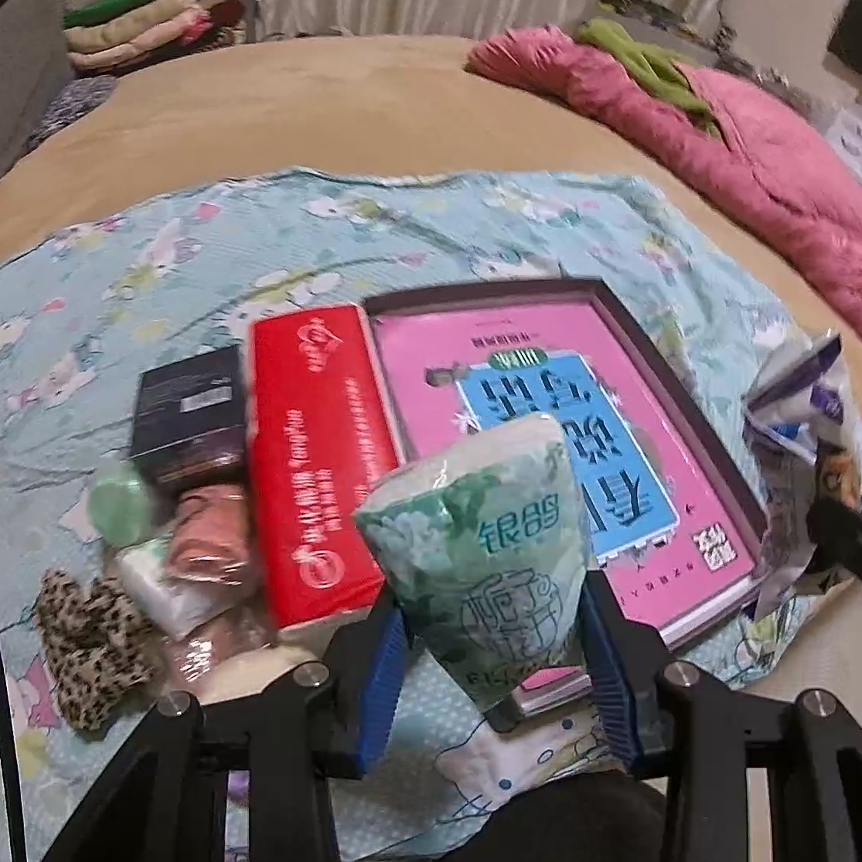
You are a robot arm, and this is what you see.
**Question:** How much is the distance from the red box at [320, 422] to the green-and-white tissue pack at [475, 534]? No need to be exact.
**Answer:** Looks like 15 centimetres.

**Question:** Ignore everything else; how wide is the green-and-white tissue pack at [475, 534]? No need to be exact.
**Answer:** About 5 centimetres, judging by the image.

**Question:** How far does the dark box at [187, 440] lie from the point of view of this shot? No need to be exact.
**Answer:** It's about 22 centimetres away.

